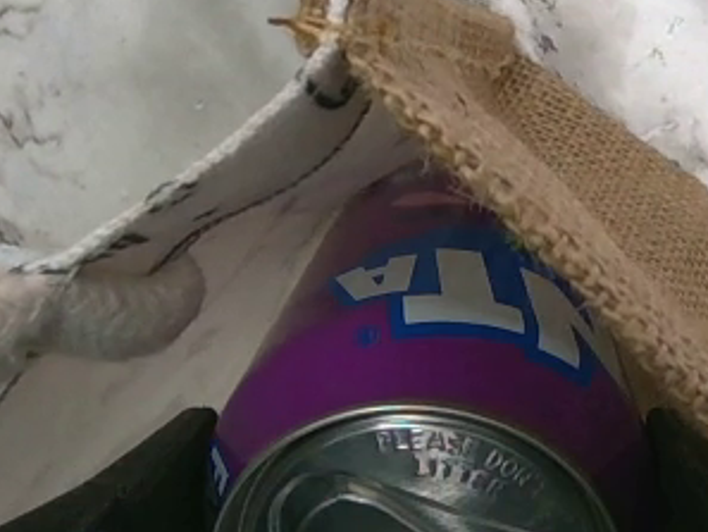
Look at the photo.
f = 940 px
Looking through the camera, the point at column 8, row 206 is about 26 cm away.
From the viewpoint, the point at column 110, row 192 is farther than the point at column 671, row 456 by approximately 14 cm.
Between the point at column 144, row 487 and the point at column 549, row 397, the distance is 5 cm.
The distance from the camera to the point at column 549, row 397 is 11 cm.
In camera coordinates, the point at column 144, row 487 has a depth of 11 cm.
